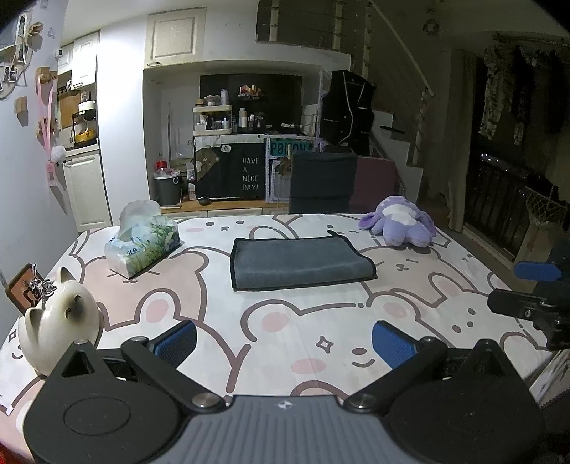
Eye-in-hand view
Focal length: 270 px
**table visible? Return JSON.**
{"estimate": true}

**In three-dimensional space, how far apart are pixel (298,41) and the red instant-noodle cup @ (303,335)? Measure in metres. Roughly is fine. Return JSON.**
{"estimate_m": null}

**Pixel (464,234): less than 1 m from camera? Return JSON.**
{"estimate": false}

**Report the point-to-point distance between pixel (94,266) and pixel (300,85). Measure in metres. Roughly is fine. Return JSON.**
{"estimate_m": 2.4}

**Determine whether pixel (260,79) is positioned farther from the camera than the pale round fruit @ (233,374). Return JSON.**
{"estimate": null}

